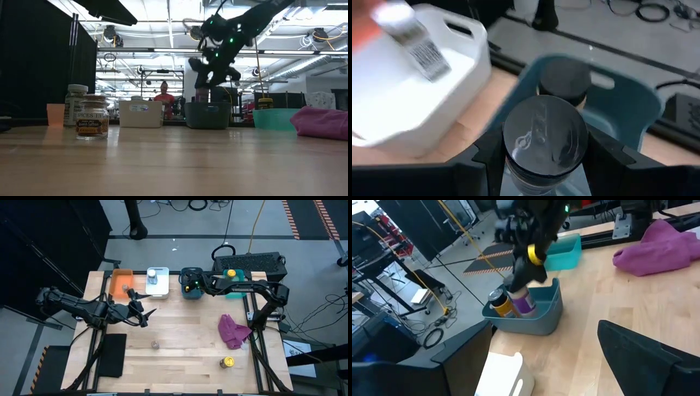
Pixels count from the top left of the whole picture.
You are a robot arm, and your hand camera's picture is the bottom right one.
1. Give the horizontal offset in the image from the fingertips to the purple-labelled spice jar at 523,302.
2.0 centimeters left or so.
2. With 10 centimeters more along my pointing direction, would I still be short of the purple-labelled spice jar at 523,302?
Yes
